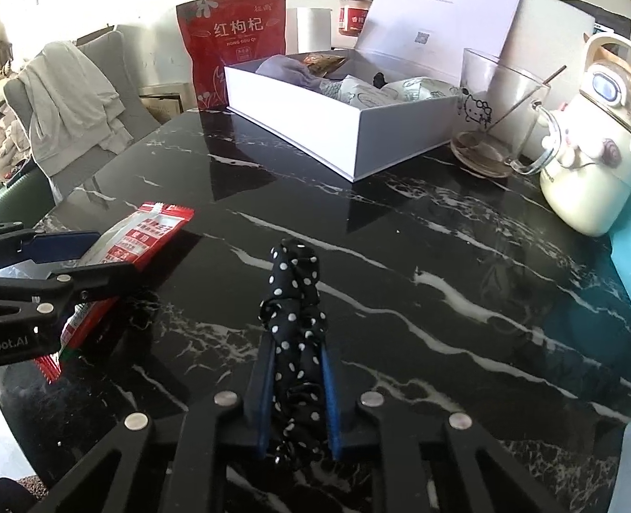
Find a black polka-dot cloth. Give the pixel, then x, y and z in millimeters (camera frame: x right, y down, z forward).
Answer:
[294,278], at (-8, 9, 122)

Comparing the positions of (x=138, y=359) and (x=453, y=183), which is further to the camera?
(x=453, y=183)

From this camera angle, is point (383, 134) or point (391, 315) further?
point (383, 134)

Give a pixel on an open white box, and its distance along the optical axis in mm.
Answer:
(321, 126), 216 mm

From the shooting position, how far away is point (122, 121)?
0.713m

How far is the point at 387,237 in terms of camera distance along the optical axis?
0.182 meters

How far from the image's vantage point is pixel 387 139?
212mm

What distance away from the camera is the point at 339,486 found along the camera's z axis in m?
0.091

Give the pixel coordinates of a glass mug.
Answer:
(498,111)

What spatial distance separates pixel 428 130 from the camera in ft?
0.789

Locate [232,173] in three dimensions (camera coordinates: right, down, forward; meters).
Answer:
(-0.067, -0.069, 0.228)

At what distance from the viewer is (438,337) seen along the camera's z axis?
5.40 inches

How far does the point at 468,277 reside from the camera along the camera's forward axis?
162 millimetres

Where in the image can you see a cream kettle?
(597, 145)

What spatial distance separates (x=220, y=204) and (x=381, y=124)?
0.131 m

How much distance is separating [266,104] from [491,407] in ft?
0.985

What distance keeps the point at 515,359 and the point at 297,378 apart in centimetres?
12.1

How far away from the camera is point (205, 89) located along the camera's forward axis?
319mm

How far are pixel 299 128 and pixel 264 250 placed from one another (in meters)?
0.130

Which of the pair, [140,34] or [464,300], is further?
[140,34]

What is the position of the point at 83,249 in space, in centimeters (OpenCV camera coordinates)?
(-15.3, -0.6, 15.0)
